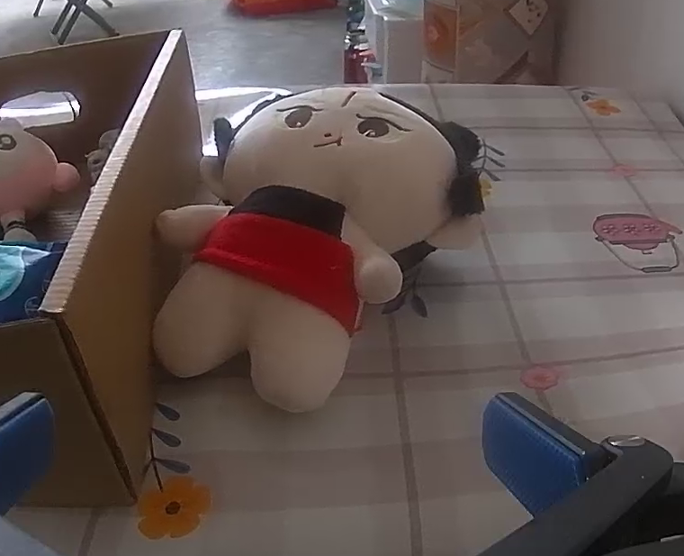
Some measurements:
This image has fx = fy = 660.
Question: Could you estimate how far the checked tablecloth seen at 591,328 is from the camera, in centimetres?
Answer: ~36.9 centimetres

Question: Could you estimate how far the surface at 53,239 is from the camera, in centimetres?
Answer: ~44.9 centimetres

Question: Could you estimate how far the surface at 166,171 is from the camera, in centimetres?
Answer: ~39.1 centimetres

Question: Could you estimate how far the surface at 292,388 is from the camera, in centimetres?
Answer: ~30.5 centimetres

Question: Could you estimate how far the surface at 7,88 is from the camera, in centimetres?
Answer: ~51.0 centimetres

